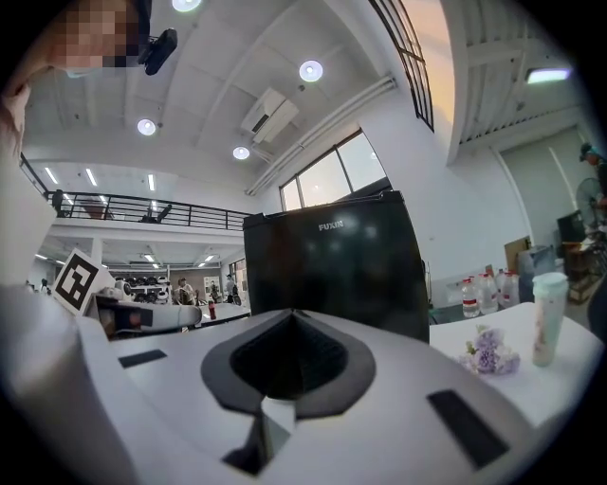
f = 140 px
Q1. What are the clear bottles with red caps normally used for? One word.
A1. Drinking

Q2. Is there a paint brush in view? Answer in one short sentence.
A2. No, there is no paint brush in view.

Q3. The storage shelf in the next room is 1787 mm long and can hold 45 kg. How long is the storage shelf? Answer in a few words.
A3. 1787 mm long

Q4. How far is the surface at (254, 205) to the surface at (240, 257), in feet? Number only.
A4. 9

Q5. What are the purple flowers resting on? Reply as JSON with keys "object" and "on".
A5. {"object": "purple flowers", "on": "white table"}

